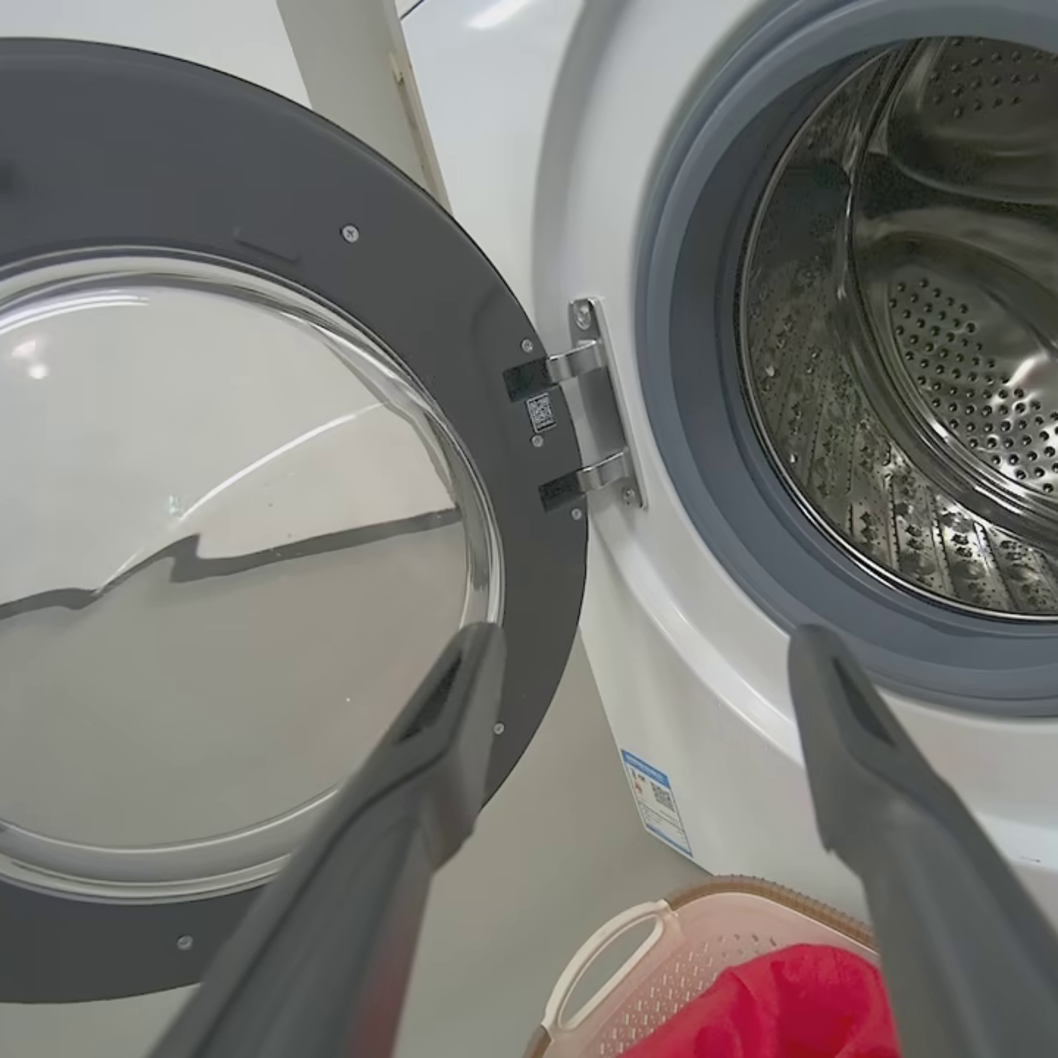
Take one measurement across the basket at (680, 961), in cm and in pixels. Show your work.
Real span ~ 17.6 cm
Edges: (544, 1013), (827, 906)
Span in pixels = sqrt((827 - 544)**2 + (1013 - 906)**2) = 303 px
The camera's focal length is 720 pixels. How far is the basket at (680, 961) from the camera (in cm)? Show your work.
Distance = focal length * real span / span in pixels = 720 * 17.6 / 303 = 41.8 cm
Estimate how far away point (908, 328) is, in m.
0.59
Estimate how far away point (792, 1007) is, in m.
0.39
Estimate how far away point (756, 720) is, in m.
0.46
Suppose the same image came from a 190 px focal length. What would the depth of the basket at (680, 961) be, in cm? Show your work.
Distance = focal length * real span / span in pixels = 190 * 17.6 / 303 = 11.0 cm
